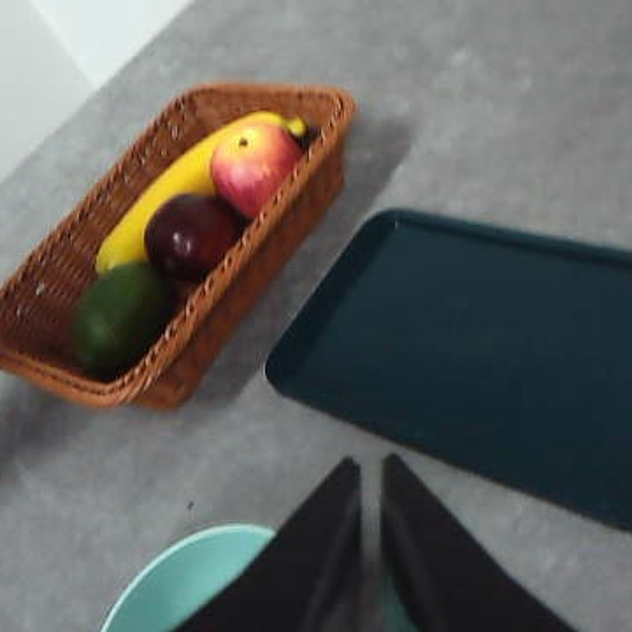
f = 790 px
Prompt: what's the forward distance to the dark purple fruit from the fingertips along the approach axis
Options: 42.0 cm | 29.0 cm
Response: 42.0 cm

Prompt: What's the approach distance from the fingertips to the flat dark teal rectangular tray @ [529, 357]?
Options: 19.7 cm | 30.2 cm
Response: 30.2 cm

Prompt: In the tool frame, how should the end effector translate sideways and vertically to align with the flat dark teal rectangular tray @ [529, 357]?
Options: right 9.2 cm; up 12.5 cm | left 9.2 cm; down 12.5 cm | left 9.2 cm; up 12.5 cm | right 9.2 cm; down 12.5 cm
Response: right 9.2 cm; down 12.5 cm

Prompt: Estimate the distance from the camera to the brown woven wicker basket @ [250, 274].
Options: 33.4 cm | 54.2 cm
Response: 54.2 cm

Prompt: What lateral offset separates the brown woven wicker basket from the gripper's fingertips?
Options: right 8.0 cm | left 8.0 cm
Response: left 8.0 cm

